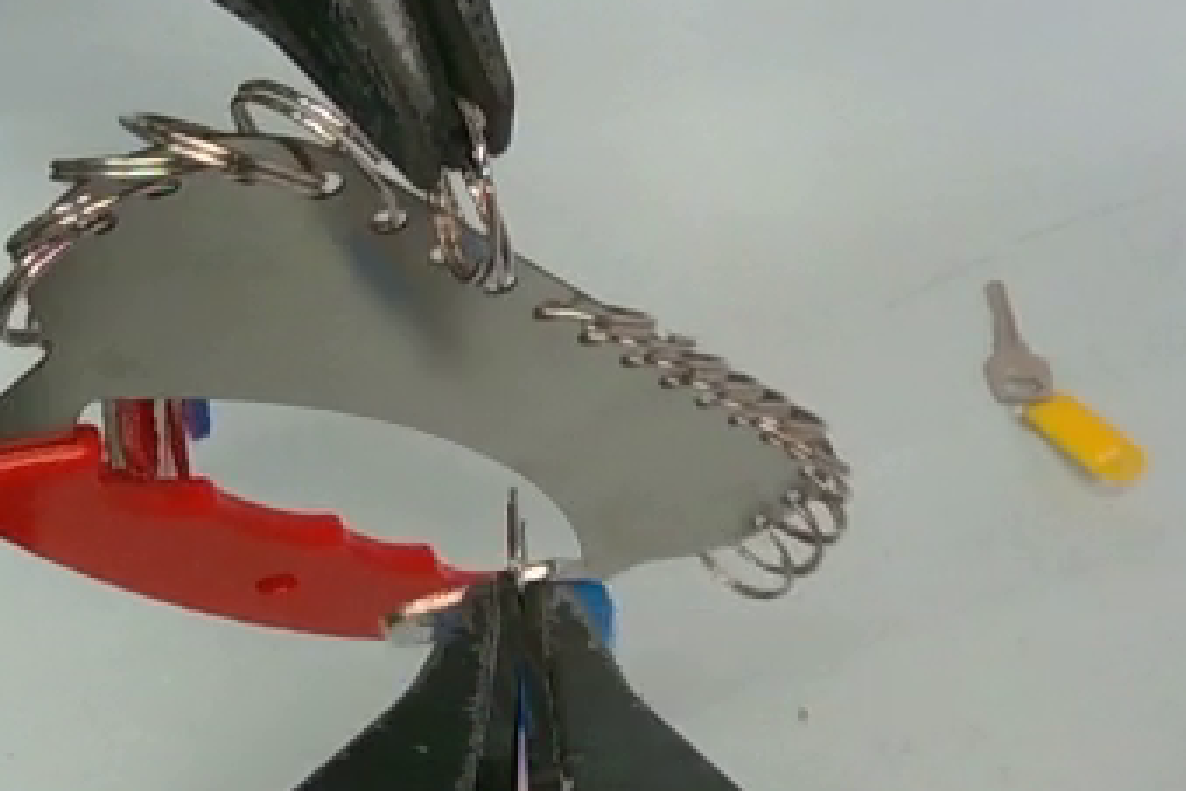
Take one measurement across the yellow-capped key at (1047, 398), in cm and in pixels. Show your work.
Real size ≈ 7.1 cm
Opposite edges: (994, 335), (1120, 484)
Apparent size = √((1120 - 994)² + (484 - 335)²) = 195 px
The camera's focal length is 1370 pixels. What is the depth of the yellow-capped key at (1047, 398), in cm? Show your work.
Depth = focal length × real size / apparent size = 1370 × 7.1 / 195 = 49.9 cm
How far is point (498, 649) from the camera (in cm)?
11.9
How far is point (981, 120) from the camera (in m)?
0.553
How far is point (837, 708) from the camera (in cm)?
43.3
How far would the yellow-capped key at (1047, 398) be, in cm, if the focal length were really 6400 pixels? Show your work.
Depth = focal length × real size / apparent size = 6400 × 7.1 / 195 = 233.0 cm
